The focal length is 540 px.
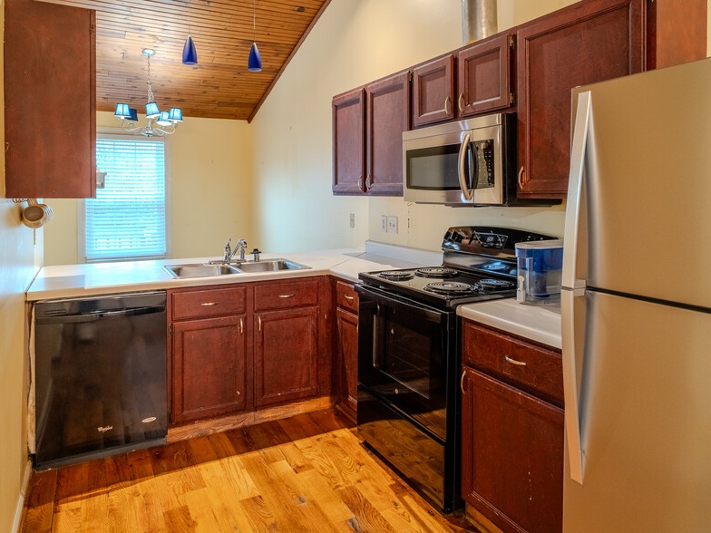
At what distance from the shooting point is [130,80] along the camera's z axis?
18.5ft

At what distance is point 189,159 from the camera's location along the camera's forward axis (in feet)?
22.4

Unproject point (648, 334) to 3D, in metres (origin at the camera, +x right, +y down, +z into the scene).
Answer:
(0.68, 0.16, 1.25)

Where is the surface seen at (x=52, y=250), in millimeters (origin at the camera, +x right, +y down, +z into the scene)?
(-3442, -180, 6226)

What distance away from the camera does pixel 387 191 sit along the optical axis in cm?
312

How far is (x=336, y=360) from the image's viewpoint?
3.33 meters

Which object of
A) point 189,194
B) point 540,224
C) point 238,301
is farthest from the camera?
point 189,194

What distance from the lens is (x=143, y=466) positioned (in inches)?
108

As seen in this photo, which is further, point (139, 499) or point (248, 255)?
point (248, 255)

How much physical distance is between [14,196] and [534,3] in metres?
2.37

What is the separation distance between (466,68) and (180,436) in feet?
7.91

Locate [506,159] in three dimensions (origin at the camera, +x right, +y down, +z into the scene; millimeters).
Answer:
(620, -437, 2213)

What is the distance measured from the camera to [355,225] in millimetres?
4395

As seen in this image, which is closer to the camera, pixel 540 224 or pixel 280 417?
pixel 540 224

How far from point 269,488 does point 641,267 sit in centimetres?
193

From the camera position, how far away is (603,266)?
135 centimetres

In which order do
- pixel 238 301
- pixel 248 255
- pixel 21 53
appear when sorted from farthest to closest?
pixel 248 255 > pixel 238 301 > pixel 21 53

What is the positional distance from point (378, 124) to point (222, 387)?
1.75 meters

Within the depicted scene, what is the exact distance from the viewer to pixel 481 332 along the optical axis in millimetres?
2025

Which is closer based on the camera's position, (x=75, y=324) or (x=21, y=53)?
(x=21, y=53)

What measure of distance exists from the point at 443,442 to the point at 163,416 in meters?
1.56

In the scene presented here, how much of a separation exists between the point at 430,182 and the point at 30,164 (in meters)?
1.72

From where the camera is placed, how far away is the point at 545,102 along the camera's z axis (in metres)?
2.06
